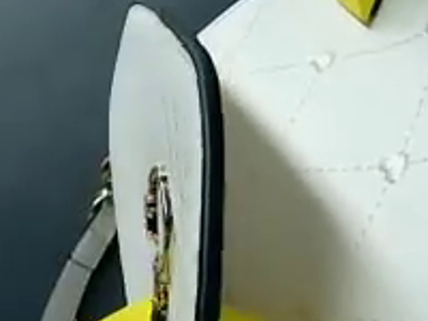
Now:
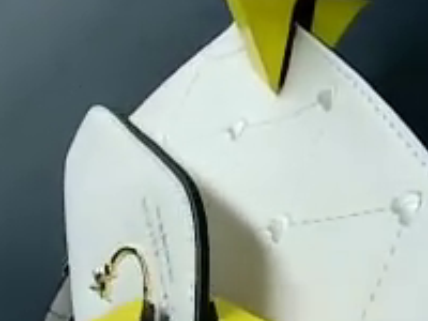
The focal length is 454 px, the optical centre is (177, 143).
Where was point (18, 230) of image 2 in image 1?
[26, 169]
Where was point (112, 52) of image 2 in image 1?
out of view
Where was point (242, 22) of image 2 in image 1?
out of view
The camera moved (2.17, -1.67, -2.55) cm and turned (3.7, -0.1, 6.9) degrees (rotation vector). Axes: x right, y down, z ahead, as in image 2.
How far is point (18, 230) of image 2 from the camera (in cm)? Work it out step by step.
Same point in image 1: (26, 169)
Lens distortion: too large to triangulate
Estimated depth ~ 34.5 cm
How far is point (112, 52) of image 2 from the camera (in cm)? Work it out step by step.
Same point in image 1: out of view, so can't triangulate
Estimated depth ~ 39.7 cm
